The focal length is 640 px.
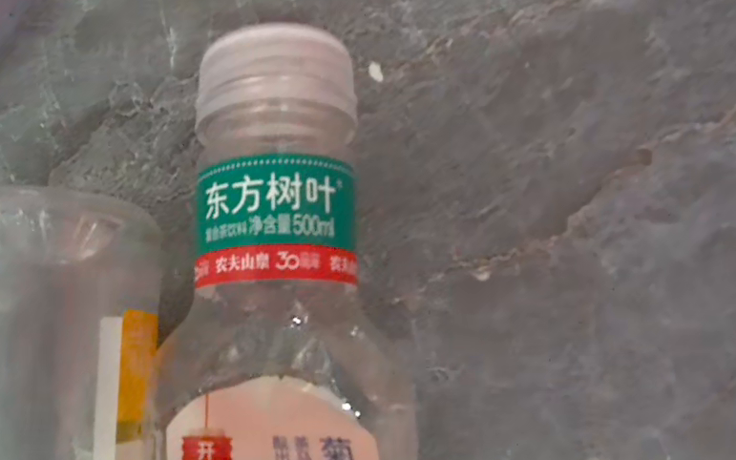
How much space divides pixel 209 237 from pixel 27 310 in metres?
0.044

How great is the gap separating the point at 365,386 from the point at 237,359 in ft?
0.091

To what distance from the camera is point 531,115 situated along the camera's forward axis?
20.9cm

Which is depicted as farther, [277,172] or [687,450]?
[687,450]

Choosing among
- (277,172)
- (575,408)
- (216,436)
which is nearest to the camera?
(216,436)

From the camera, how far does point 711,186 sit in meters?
0.211

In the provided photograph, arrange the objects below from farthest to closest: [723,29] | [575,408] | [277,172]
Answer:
[723,29] → [575,408] → [277,172]

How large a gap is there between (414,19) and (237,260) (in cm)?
10.2

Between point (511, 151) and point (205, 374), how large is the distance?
116 mm

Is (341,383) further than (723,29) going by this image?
No

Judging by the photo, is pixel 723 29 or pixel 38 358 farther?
pixel 723 29

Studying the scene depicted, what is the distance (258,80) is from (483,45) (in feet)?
0.277

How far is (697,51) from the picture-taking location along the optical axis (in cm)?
21.8

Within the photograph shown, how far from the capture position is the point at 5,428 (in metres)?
0.121

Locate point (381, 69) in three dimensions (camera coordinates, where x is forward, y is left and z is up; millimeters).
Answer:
(206, -2, 45)

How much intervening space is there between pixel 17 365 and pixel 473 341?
125mm

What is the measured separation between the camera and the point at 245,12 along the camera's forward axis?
0.204 meters

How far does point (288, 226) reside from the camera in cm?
14.4

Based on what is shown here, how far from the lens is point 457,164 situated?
0.668ft

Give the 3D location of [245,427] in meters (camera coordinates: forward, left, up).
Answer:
(0.125, 0.025, -0.037)

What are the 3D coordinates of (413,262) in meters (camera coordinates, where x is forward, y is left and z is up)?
(0.197, -0.011, -0.010)

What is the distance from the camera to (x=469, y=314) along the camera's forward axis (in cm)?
19.6

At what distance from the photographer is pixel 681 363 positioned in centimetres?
20.2
